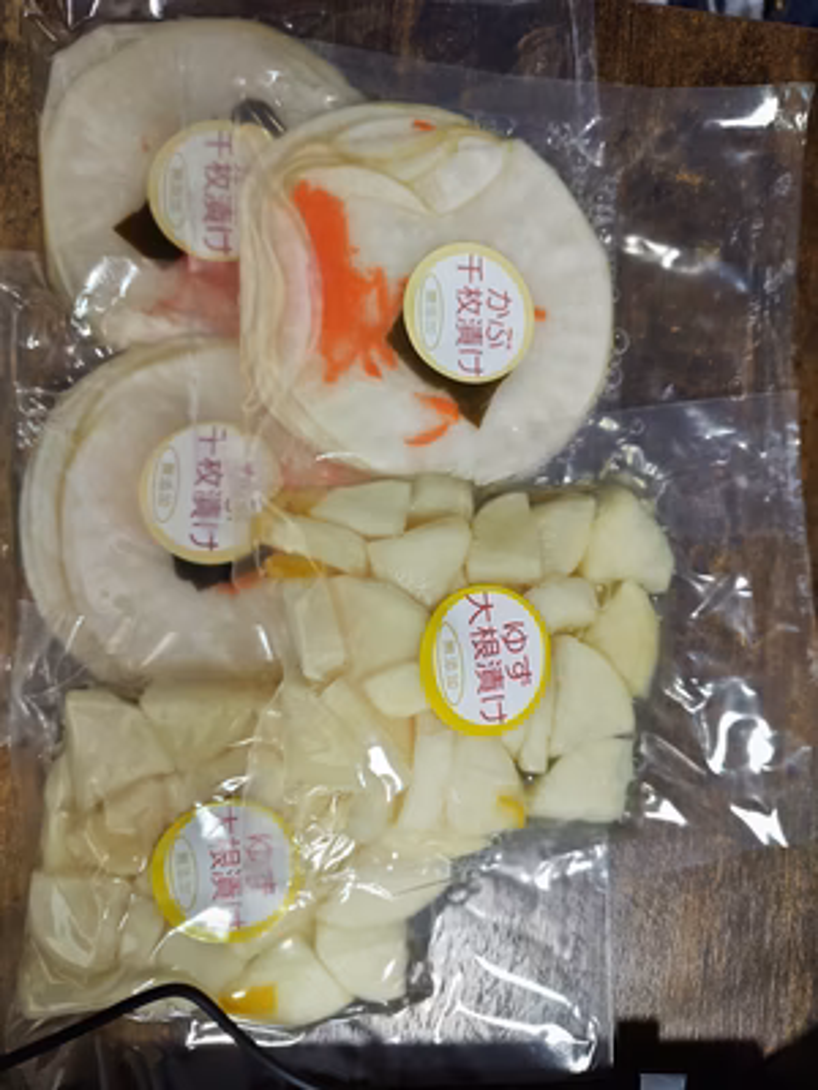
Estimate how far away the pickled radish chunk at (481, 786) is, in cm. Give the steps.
Edge pixels: (484, 737), (484, 836)
True span: about 3.3 cm
Apparent span = 836 - 737 = 99 px
Focal length: about 720 px
Distance = focal length * true span / apparent span = 720 * 3.3 / 99 = 24.0 cm
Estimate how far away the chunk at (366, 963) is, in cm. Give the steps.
Edge pixels: (315, 952), (407, 952)
True span: about 3.2 cm
Apparent span = 407 - 315 = 92 px
Distance = focal length * true span / apparent span = 720 * 3.2 / 92 = 25.0 cm
